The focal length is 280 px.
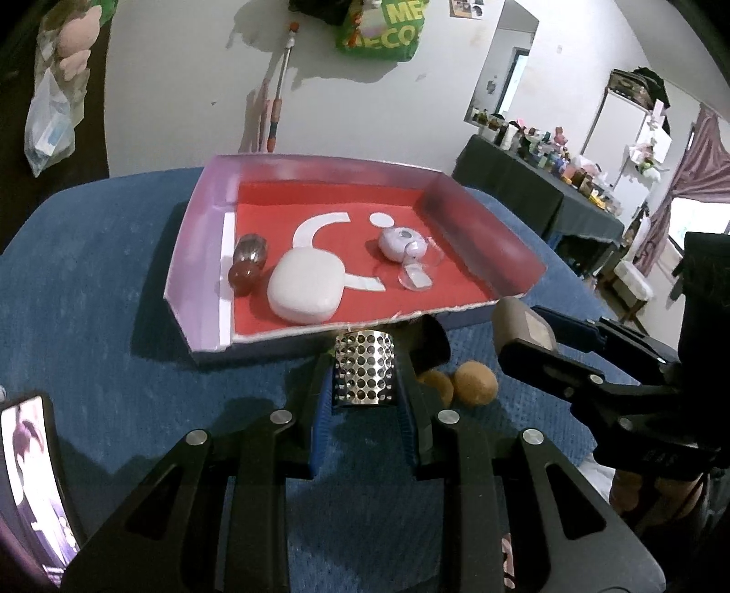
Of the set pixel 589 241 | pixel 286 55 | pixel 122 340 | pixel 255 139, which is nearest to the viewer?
pixel 122 340

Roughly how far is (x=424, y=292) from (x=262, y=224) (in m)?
0.188

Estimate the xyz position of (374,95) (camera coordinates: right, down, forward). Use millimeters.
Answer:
(54, -872, 1036)

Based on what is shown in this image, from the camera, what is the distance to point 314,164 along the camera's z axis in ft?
1.015

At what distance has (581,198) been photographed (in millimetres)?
1143

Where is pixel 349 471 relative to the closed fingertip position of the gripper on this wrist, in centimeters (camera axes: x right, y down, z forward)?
(-0.7, 7.2, 1.1)

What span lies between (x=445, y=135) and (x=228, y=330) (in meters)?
1.486

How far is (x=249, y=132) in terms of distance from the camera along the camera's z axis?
3.256 feet

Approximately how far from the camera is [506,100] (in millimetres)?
1190

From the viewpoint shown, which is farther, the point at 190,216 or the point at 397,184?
the point at 397,184

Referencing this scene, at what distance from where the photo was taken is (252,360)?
0.174 meters

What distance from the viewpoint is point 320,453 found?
0.239ft

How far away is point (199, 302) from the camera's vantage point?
193 mm

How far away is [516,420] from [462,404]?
5.5 cm

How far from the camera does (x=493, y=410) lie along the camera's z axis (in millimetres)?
191

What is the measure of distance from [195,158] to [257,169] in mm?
1022

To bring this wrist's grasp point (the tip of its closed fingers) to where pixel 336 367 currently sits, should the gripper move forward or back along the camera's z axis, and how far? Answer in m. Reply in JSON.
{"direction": "back", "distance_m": 0.021}

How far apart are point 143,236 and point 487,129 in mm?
1637

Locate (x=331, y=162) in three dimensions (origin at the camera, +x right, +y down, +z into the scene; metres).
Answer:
(-0.037, -0.156, 0.314)

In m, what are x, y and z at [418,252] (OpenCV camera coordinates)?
(0.058, -0.041, 0.288)

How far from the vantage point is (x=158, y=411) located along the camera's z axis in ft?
0.433

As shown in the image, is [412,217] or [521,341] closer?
[521,341]

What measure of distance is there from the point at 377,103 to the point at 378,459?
4.339ft

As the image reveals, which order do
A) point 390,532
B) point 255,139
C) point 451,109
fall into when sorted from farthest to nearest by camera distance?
point 451,109
point 255,139
point 390,532

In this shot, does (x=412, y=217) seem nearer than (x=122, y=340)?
No

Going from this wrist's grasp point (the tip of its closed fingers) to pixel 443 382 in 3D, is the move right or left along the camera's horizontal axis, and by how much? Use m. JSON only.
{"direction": "right", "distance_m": 0.057}

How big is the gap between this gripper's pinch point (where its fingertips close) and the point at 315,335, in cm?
4.4
